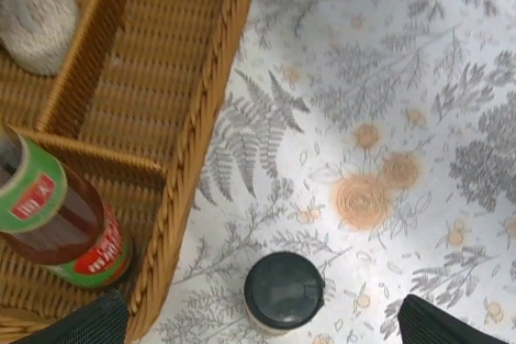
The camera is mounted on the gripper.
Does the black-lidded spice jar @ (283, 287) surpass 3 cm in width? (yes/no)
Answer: Yes.
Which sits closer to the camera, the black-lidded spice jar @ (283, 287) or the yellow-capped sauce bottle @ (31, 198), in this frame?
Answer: Should be the yellow-capped sauce bottle.
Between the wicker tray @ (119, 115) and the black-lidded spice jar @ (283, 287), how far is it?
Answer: 21.8 cm
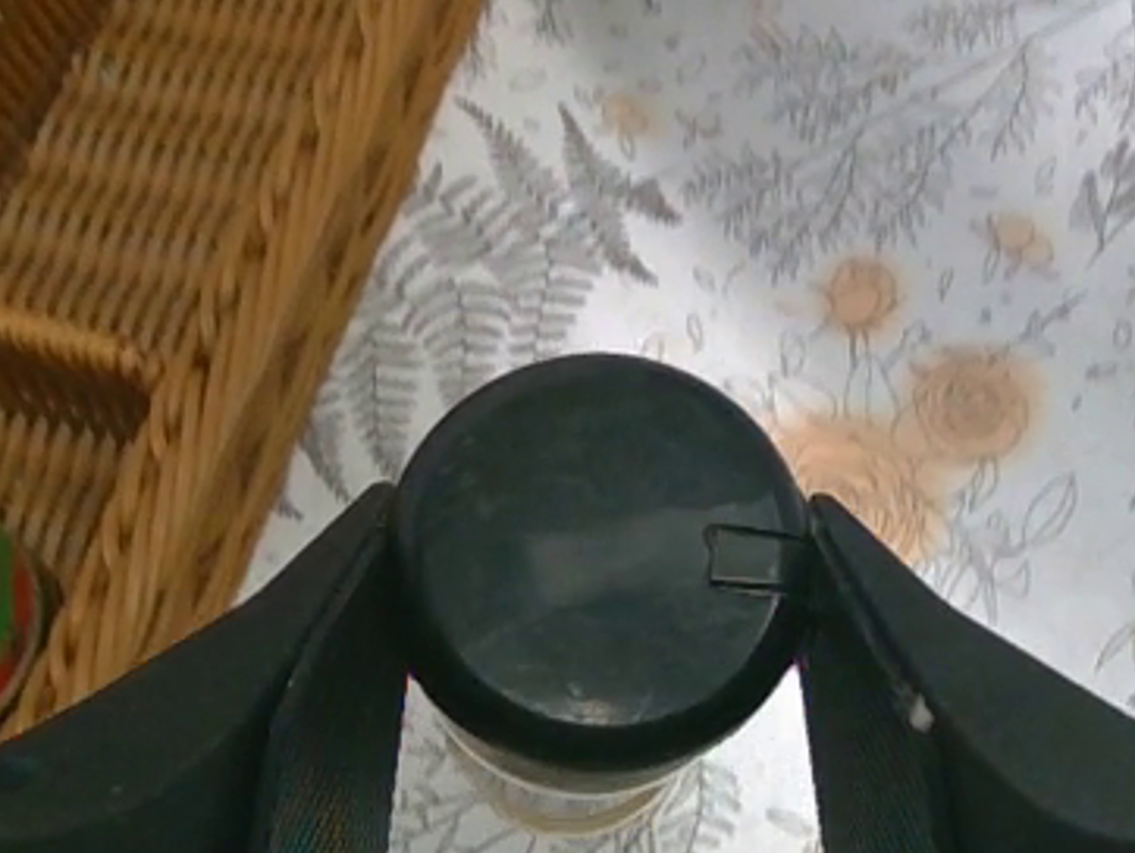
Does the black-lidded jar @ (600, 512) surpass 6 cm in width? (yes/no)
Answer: No.
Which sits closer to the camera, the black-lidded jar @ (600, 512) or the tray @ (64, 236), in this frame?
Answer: Should be the black-lidded jar.
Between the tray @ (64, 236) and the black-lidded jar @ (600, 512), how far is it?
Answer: 26.0 cm
